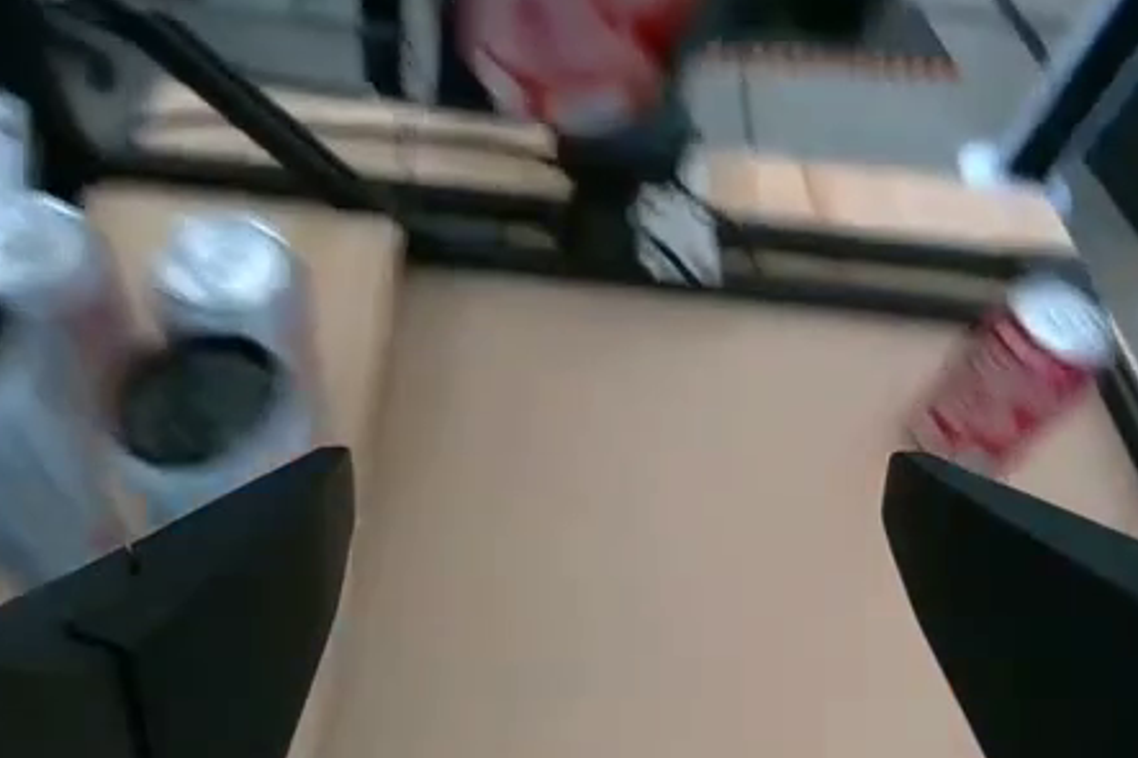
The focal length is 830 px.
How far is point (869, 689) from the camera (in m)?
0.417
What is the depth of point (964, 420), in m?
0.492
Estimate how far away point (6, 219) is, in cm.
31.4
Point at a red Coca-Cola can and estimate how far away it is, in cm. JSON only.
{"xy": [1031, 363], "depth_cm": 44.3}
